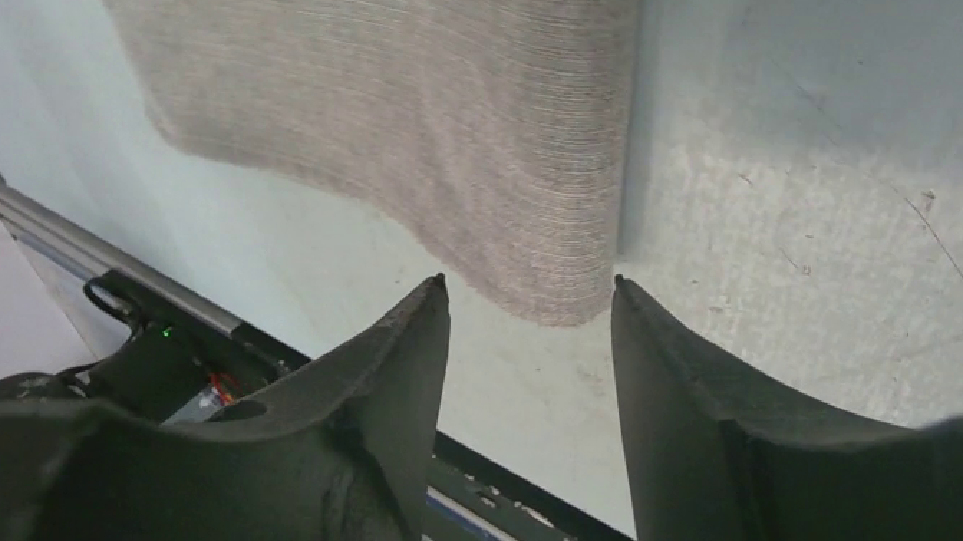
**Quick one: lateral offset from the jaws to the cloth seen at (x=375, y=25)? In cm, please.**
left: 5.0 centimeters

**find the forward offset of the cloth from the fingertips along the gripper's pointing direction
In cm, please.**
~9.5 centimeters

